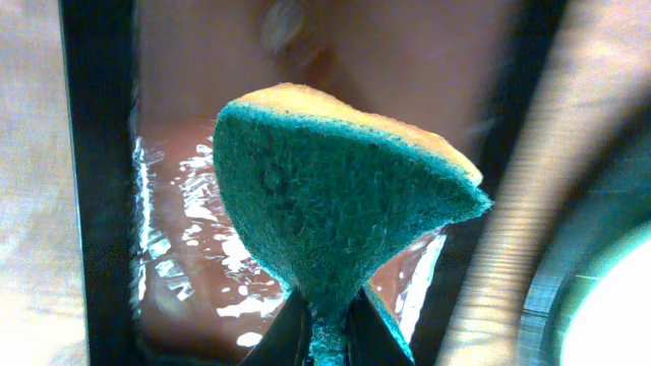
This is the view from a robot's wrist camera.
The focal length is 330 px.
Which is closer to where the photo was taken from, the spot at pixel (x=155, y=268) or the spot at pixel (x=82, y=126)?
The spot at pixel (x=82, y=126).
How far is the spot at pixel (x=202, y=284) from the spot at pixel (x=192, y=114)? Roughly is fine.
10 cm.
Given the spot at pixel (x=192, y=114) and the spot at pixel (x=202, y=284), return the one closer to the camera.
The spot at pixel (x=192, y=114).
